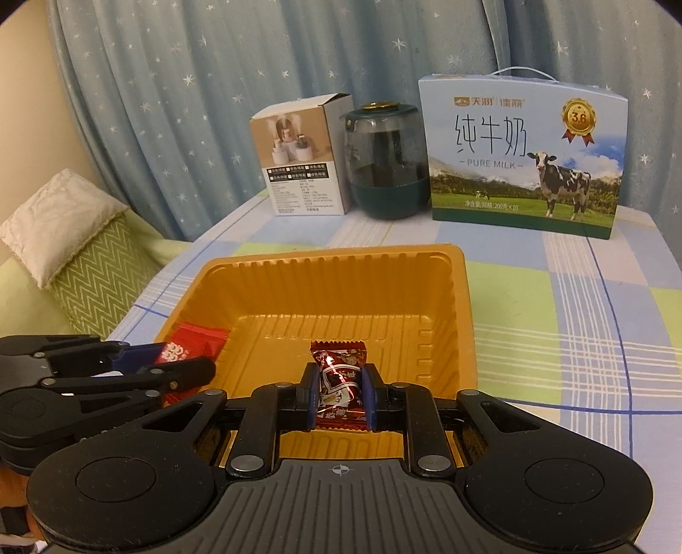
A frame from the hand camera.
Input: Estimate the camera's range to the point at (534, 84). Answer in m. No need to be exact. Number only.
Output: 0.26
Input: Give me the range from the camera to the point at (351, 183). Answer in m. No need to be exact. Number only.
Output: 0.45
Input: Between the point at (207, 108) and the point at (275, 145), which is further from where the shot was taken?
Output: point at (207, 108)
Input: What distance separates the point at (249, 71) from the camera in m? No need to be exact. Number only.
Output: 0.59
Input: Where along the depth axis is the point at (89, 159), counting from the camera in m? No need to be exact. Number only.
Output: 1.00
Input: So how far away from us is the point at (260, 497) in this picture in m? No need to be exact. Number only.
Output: 0.05
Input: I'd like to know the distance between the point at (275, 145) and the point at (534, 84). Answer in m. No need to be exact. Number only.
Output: 0.38
